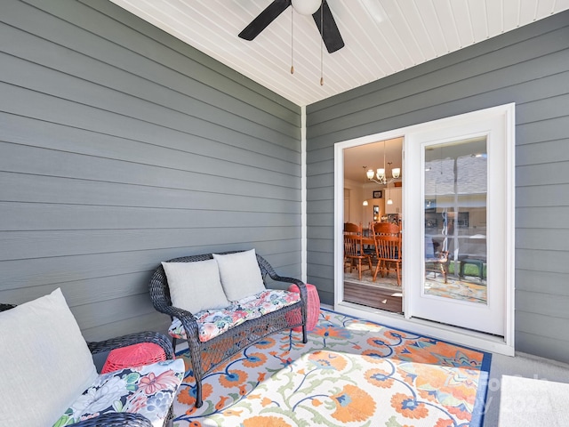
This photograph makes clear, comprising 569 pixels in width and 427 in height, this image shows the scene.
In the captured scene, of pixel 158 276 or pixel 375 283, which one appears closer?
pixel 158 276

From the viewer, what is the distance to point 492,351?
2.33 m

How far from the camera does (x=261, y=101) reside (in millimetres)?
3205

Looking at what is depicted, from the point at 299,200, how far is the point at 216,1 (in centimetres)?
235

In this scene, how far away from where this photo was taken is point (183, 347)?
2.46 meters

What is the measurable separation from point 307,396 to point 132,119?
7.88 feet

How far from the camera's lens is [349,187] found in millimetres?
9852

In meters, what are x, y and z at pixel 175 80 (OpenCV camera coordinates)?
(-0.98, -1.19, 2.38)

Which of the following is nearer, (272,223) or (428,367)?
(428,367)

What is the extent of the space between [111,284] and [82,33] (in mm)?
1790

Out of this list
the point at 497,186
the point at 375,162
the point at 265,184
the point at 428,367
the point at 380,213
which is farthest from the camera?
the point at 380,213

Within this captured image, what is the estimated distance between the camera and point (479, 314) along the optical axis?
2.53 metres

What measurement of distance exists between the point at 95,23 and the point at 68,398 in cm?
232

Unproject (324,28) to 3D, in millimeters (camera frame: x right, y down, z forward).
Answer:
(287, -1345, 1929)

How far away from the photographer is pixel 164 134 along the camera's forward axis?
2.30 meters

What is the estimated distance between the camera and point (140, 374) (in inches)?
49.8

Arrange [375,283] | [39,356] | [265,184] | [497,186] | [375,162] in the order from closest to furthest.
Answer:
[39,356] < [497,186] < [265,184] < [375,283] < [375,162]

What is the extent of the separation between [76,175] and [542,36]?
3.78 metres

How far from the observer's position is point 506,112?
234 cm

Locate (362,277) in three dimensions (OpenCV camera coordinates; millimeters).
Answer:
(1564, 1278, 5344)

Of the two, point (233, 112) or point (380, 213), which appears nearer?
point (233, 112)

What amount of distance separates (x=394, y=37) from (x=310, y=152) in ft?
5.36

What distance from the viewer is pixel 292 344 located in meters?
2.45
